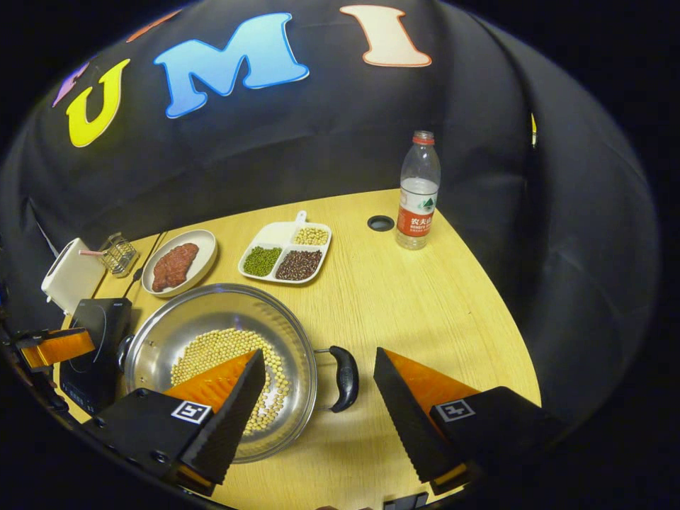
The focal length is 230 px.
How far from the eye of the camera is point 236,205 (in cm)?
56.2

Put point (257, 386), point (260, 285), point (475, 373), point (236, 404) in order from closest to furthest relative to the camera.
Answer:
point (236, 404)
point (257, 386)
point (475, 373)
point (260, 285)

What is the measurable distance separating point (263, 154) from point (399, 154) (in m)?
0.339

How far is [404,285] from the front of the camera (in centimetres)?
33.7

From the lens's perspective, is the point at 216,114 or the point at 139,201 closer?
the point at 216,114

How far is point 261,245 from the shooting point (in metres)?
0.430

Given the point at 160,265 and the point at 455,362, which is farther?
the point at 160,265

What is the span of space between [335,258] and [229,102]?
1.562ft

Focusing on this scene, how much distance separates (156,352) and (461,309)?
46.2 centimetres

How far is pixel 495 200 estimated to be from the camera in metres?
0.573

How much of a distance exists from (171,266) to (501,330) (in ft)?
2.041

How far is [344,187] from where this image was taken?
0.567 meters

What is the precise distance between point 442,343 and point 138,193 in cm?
83.3

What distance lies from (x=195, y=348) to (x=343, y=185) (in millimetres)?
522

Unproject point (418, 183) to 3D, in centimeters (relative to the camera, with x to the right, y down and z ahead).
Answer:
(12.1, -12.3, 31.9)

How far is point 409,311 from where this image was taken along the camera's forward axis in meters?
0.301

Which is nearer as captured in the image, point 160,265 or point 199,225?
point 160,265

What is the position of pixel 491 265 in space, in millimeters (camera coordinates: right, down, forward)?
(562, 41, 705)

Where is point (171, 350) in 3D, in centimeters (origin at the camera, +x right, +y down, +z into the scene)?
(-25.5, 16.8, 24.9)

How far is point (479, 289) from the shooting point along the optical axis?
12.17 inches

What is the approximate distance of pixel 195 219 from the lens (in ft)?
1.859

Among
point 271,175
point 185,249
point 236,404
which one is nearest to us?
point 236,404

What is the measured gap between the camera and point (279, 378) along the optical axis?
24.1cm
